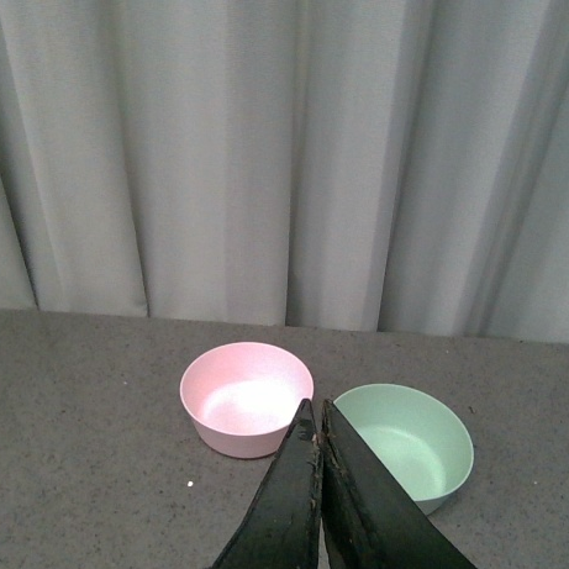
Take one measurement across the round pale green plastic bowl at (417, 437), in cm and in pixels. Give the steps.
True size: about 10.7 cm
Edges: (373, 384), (458, 486)
Size in the image = sqrt((458 - 373)^2 + (486 - 384)^2) = 133 px
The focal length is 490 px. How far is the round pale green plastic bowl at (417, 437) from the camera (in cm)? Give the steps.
Distance = focal length * true size / size in the image = 490 * 10.7 / 133 = 39.4 cm
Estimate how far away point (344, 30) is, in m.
0.438
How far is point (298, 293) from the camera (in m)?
0.608
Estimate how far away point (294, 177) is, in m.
0.531
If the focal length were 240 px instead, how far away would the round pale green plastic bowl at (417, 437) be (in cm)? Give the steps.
Distance = focal length * true size / size in the image = 240 * 10.7 / 133 = 19.3 cm
